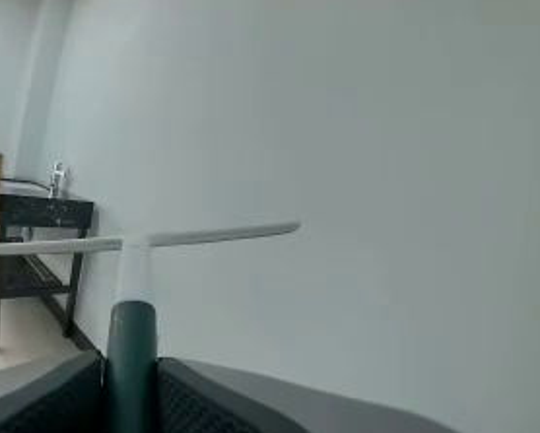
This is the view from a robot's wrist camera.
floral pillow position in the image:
floral pillow not found
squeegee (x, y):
(133,416)
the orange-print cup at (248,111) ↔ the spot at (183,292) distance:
orange-print cup not found
